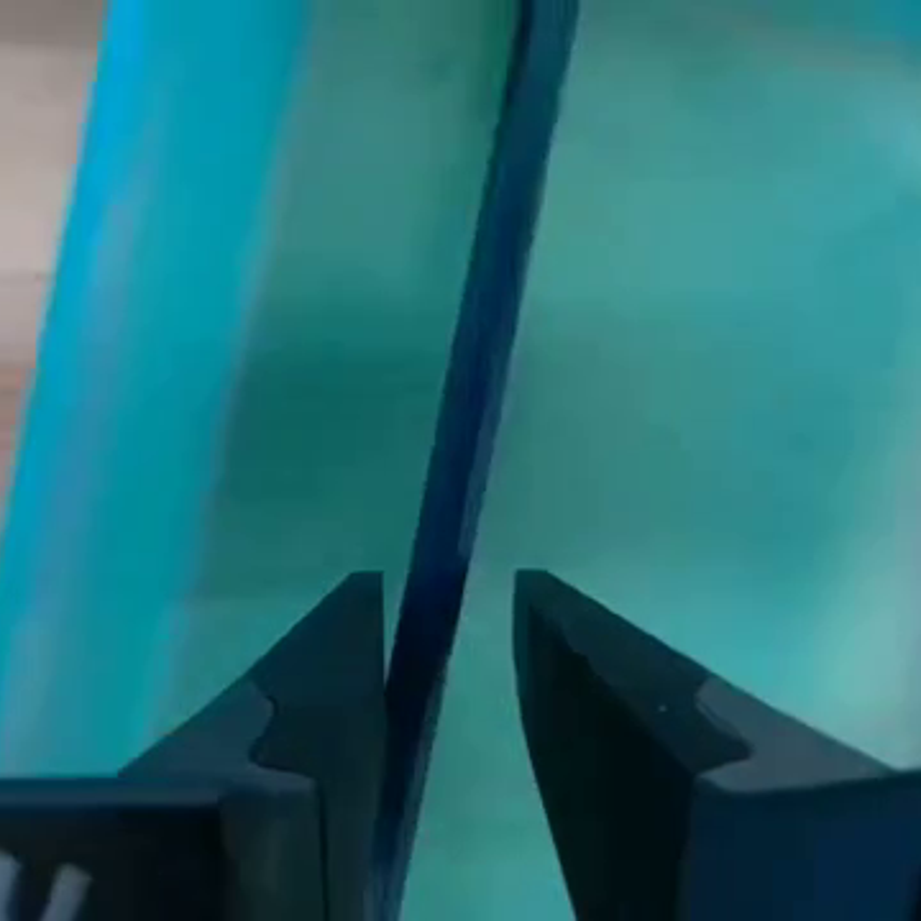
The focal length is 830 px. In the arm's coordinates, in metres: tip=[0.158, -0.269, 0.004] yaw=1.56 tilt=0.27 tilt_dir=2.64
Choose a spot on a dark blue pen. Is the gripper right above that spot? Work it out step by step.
Dark blue pen: pixel (472, 385)
Spot straight below the gripper: (460, 602)
Error right in the picture ≈ 0.004 m
Error up in the picture ≈ 0.028 m
Picture right, in the arm's axes = (cos(yaw), sin(yaw)) = (cos(1.56), sin(1.56)) = (0.011, 1.000)
Picture up, in the arm's axes = (-sin(yaw), cos(yaw)) = (-1.000, 0.011)
Move = error right * picture right + error up * picture up = 0.004 * (0.011, 1.000) + 0.028 * (-1.000, 0.011) = (-0.028, 0.004) m
New position = tip + move = (0.158, -0.269) + (-0.028, 0.004) = (0.130, -0.265) m
Length of the move = sqrt((-0.028)^2 + 0.004^2) = 0.028 m
Lined up (within 0.02 m)? 0.028 >= 0.02, so no
